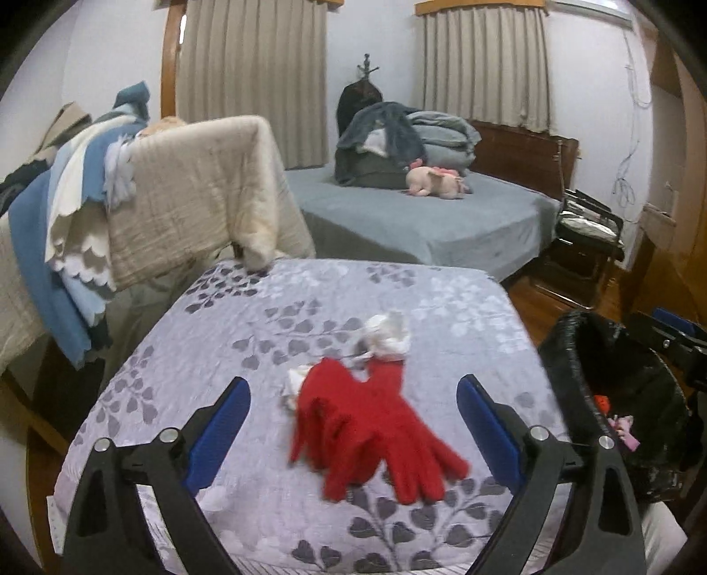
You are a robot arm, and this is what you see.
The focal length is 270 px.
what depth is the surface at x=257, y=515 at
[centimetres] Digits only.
15.9
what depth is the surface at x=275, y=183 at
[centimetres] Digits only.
46.8
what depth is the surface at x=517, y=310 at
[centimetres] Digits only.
122.3
